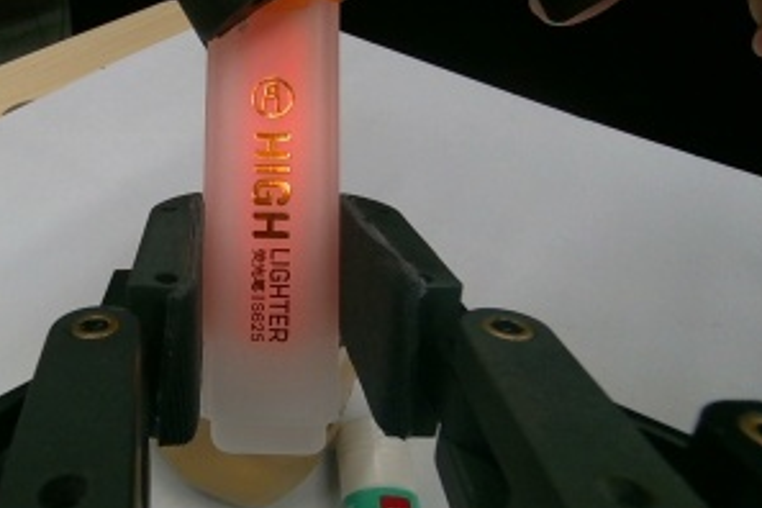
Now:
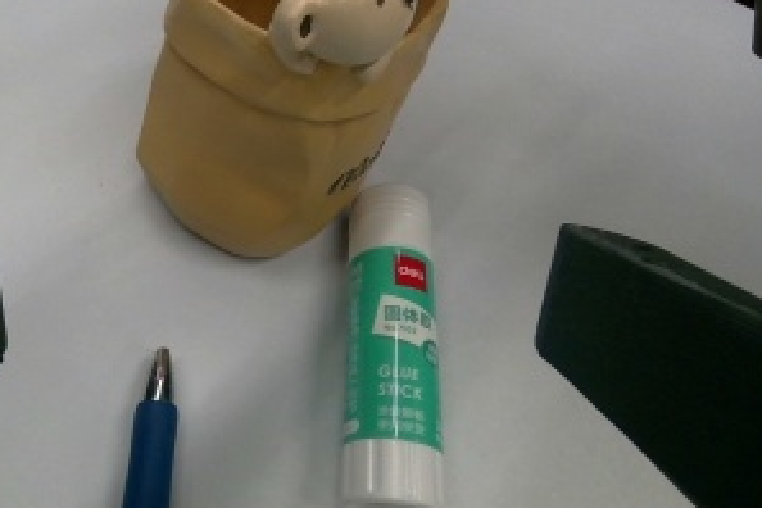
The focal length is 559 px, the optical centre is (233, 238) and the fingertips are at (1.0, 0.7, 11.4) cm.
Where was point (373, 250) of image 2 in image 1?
[361, 491]
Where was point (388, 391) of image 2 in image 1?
out of view
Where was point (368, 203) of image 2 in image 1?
[350, 439]
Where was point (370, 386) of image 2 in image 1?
out of view
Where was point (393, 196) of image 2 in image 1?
[370, 433]
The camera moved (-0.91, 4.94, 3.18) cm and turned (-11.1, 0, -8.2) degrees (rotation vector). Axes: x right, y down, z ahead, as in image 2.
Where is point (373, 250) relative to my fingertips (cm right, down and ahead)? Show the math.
Same point in image 1: (361, 491)
Lens distortion: small
With the camera's turn undone = (361, 491) rotated by (11.1, 0, 8.2) degrees = (325, 384)
Shift in y = 384 − 250 = 134 px
Pixels from centre = 384 − 238 = 146 px
Depth = (focal length × move down − pixels from centre × move ahead) / shift = (559 × 4.94 − 146 × 3.18) / 134 = (2761.46 − 464.28) / 134 = 2297.18 / 134 = 17.1 cm
Right of the camera = (x − centre x) × depth / focal length = (373 − 233) × 17.1 / 559 = 4.3 cm
Down from the camera = (y − centre y) × depth / focal length = (250 − 238) × 17.1 / 559 = 0.4 cm
Offset = (right, down, depth) − fingertips = (4.3, 0.4, 17.1) − (1.0, 0.7, 11.4) = (3.3, -0.3, 5.7) cm
Between the fingers? no
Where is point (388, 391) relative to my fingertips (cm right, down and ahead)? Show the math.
Same point in image 1: out of view, so can't triangulate
Depth by eye ≈ 14.0 cm
Right of the camera = (x − centre x) × depth / focal length = (388 − 233) × 14.0 / 559 = 3.9 cm
Down from the camera = (y − centre y) × depth / focal length = (391 − 238) × 14.0 / 559 = 3.8 cm
Offset = (right, down, depth) − fingertips = (3.9, 3.8, 14.0) − (1.0, 0.7, 11.4) = (2.9, 3.1, 2.6) cm
Between the fingers? no
